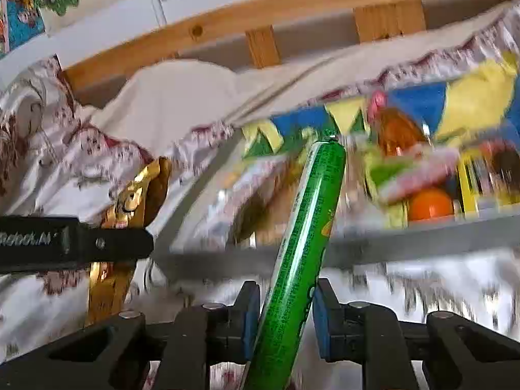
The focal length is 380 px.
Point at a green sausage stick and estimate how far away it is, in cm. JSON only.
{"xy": [308, 227], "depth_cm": 13.8}
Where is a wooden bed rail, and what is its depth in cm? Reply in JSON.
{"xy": [385, 0], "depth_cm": 56.3}
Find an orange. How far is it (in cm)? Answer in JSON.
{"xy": [431, 203], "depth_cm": 25.6}
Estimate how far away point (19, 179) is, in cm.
50.6
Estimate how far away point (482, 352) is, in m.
0.07
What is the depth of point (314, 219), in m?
0.14
